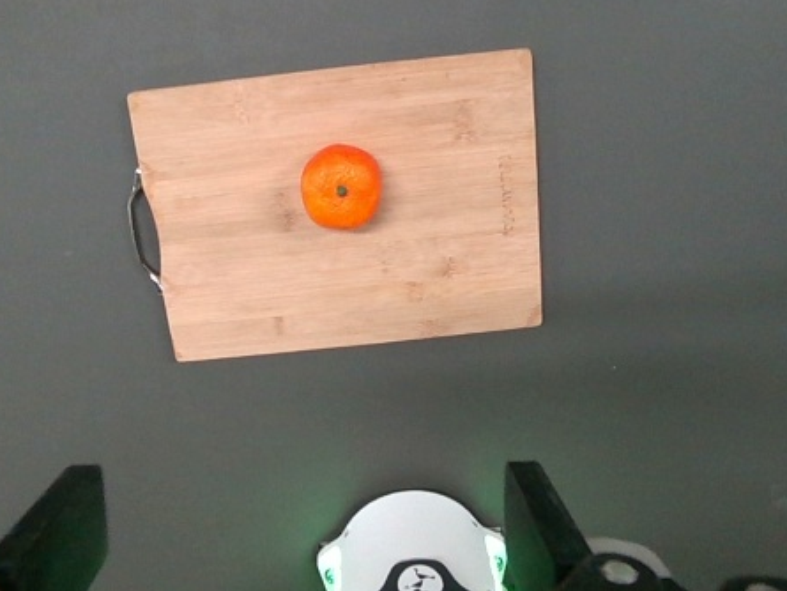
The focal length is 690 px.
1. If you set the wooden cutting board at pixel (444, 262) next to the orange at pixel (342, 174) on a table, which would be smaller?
orange
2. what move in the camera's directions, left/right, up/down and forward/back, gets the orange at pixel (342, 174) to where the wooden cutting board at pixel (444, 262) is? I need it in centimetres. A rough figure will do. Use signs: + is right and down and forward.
9, 7, 7
